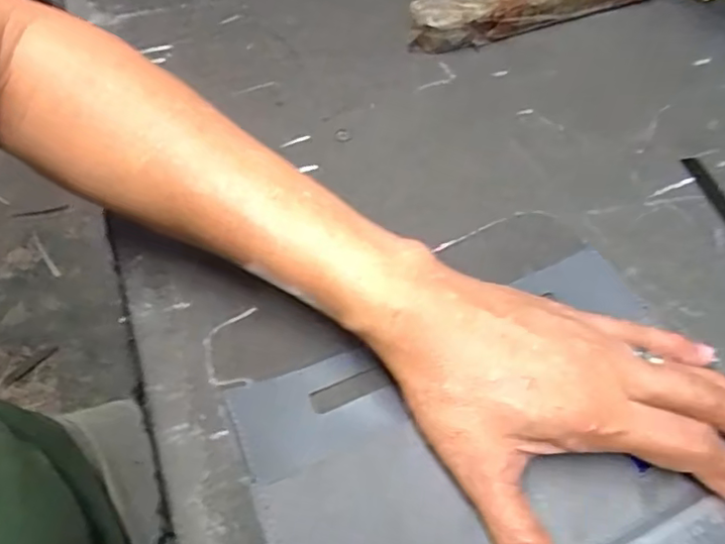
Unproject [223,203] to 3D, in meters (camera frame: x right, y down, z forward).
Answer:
(-0.064, -0.032, 0.275)

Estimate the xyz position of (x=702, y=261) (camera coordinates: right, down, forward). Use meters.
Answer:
(0.193, -0.006, 0.347)

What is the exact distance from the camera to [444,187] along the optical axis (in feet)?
1.255

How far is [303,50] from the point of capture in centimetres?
48.4

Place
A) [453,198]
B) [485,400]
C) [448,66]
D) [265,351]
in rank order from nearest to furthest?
[485,400] < [265,351] < [453,198] < [448,66]

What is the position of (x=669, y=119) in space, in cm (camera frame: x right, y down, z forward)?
(21.6, -10.7, 42.6)

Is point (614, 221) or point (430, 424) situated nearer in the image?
point (430, 424)

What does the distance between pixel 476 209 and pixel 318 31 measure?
229 mm

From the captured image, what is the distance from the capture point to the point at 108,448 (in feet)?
1.633

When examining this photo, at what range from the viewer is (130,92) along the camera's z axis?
283 millimetres

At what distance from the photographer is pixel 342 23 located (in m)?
0.506

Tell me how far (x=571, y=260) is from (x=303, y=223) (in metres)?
0.158

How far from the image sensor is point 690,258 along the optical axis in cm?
34.8

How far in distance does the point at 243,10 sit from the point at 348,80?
13.7cm

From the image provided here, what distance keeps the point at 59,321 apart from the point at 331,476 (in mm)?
1282

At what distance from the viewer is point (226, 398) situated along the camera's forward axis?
279mm

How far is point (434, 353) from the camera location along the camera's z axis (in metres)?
0.257

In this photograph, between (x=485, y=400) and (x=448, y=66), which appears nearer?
(x=485, y=400)

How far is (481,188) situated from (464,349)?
0.158 m

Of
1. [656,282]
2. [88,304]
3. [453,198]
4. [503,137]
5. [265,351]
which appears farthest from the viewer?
[88,304]

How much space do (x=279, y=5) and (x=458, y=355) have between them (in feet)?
1.318

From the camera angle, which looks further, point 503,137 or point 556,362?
point 503,137

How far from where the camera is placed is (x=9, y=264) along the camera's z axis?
149.7 centimetres
